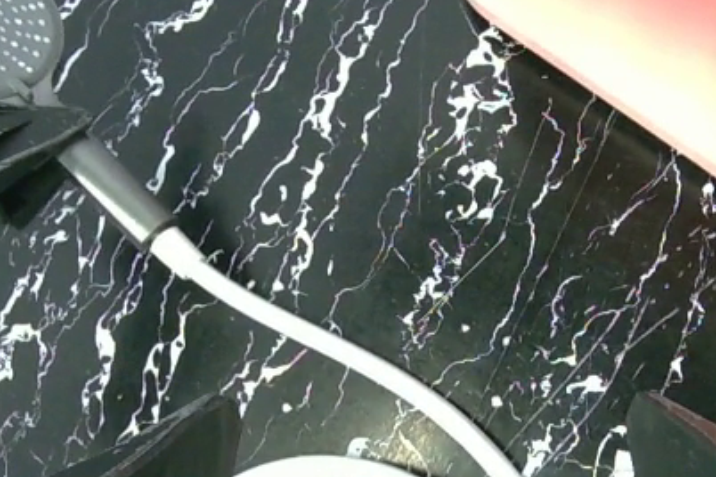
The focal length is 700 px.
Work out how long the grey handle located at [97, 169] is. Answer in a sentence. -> In real life, the grey handle located at [97, 169] is about 8 centimetres long.
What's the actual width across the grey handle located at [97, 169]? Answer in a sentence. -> A gripper closing on the grey handle located at [97, 169] needs an opening of about 3 centimetres.
